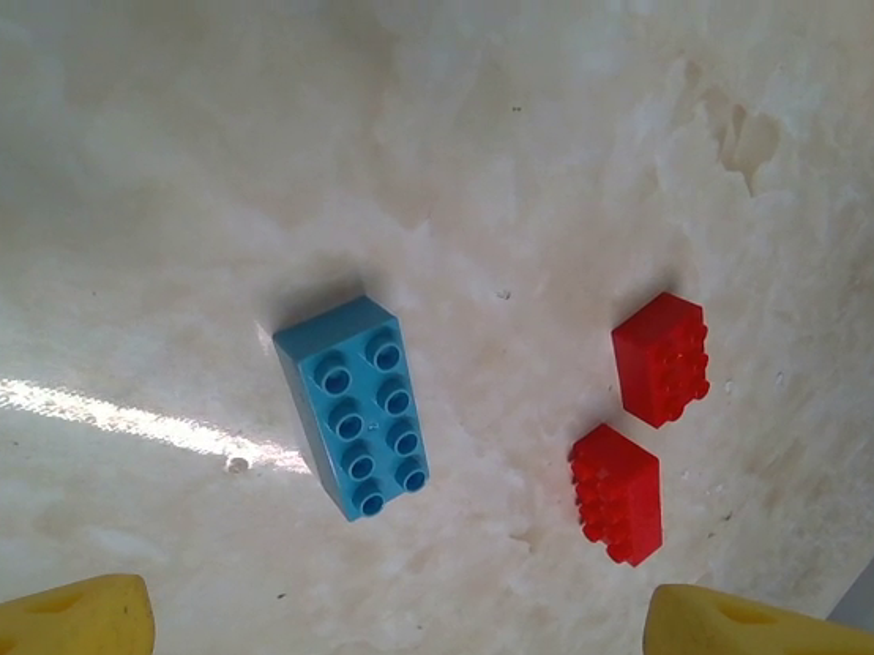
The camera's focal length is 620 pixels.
Given that the blue brick at 344,355 won't move, must the red lego at 660,343 go left or right to reach it? -> left
Does the red lego at 660,343 measure wider than 1.6 cm? Answer yes or no. -> yes
